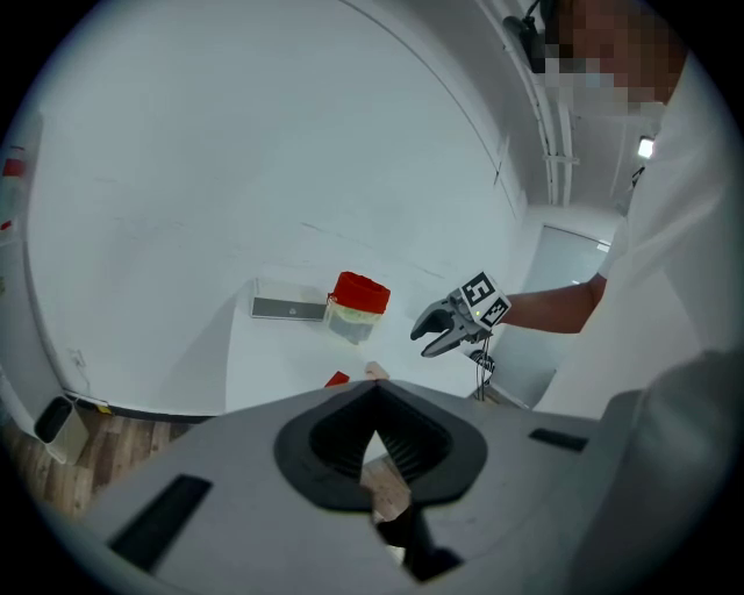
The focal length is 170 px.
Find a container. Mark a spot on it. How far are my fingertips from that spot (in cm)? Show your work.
Where the fingertips would meet: at (387, 376), depth ≈ 11.0 cm
Container: at (357, 302), depth ≈ 50.0 cm
Forward = object depth − fingertip depth = 50.0 − 11.0 = 39.0 cm
Right of the fingertips ≈ -5.9 cm
Down from the fingertips ≈ -3.5 cm
Total distance = √(forward² + right² + down²) = √(39.0² + (-5.9)² + (-3.5)²) = 39.6 cm
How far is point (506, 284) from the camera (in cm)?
211.4
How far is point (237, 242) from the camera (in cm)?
46.8
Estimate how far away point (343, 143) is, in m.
0.522
